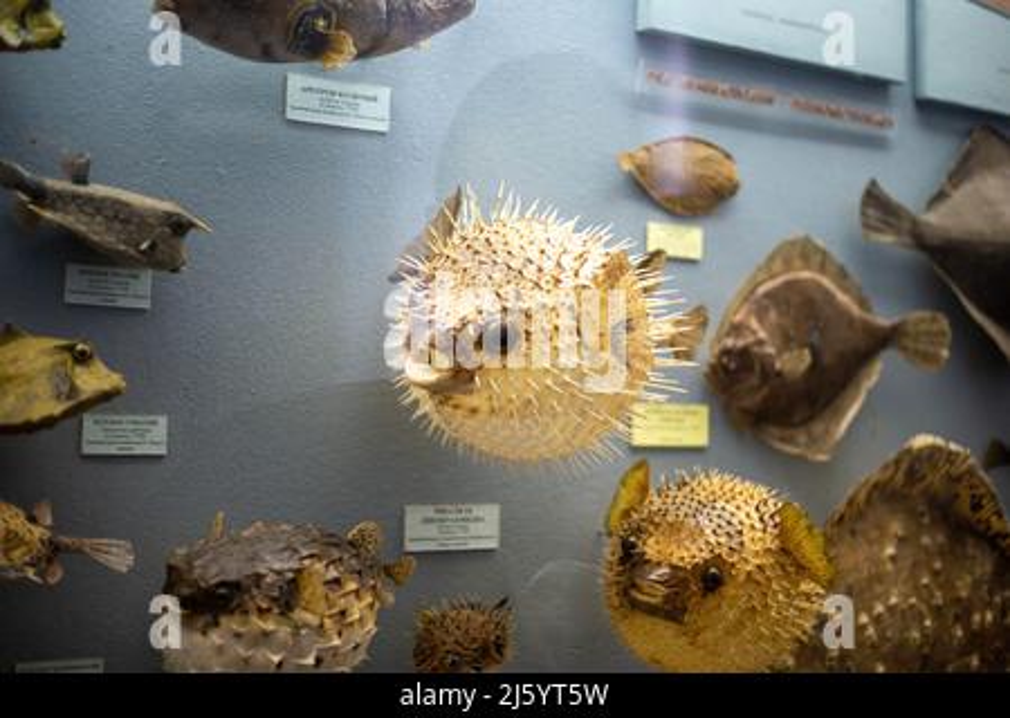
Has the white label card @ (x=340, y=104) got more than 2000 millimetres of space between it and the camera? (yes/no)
No.
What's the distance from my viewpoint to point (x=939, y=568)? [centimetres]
126 centimetres.
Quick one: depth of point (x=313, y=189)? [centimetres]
115 centimetres.
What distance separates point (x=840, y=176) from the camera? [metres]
1.37 metres.
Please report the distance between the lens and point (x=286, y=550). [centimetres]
98 centimetres.
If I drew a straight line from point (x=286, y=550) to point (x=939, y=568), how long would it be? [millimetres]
578 millimetres.
